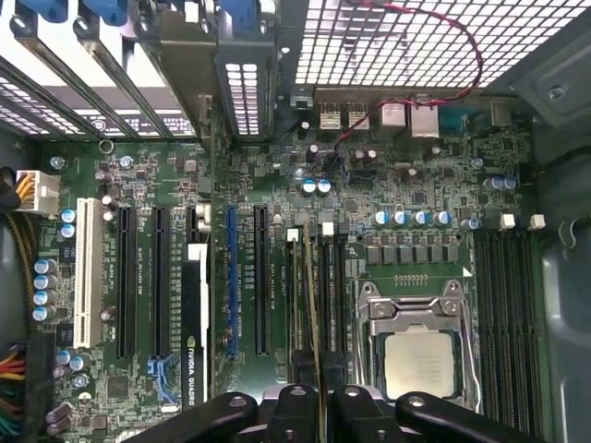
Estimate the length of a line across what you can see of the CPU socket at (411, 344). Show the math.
Actual size ~ 7.6 cm
Opposite edges: (354, 344), (472, 344)
Size in the image = 472 - 354 = 118 px
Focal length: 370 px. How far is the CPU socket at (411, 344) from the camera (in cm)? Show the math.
Depth = focal length * actual size / size in the image = 370 * 7.6 / 118 = 23.8 cm
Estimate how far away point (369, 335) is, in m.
0.227
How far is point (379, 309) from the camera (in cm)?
22.8
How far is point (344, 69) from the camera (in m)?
0.187
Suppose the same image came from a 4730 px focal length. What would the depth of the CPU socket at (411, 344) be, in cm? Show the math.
Depth = focal length * actual size / size in the image = 4730 * 7.6 / 118 = 304.6 cm
